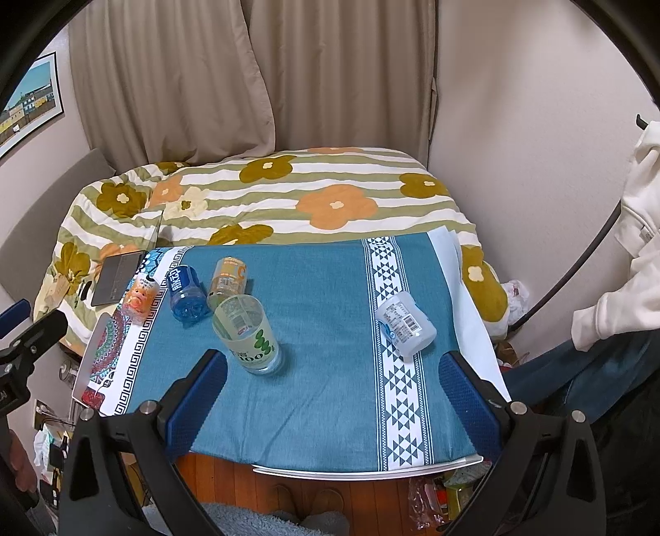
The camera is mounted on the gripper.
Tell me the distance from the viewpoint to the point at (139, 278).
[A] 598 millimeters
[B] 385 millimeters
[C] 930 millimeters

B

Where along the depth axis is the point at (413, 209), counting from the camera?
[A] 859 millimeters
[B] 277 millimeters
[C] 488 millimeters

A

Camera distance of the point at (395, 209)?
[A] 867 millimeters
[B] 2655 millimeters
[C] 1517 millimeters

A

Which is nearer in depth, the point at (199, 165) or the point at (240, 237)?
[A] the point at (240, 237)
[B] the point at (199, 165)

A

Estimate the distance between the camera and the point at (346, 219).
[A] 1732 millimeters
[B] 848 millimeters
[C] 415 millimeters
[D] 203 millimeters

B

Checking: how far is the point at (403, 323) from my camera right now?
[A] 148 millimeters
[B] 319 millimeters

B

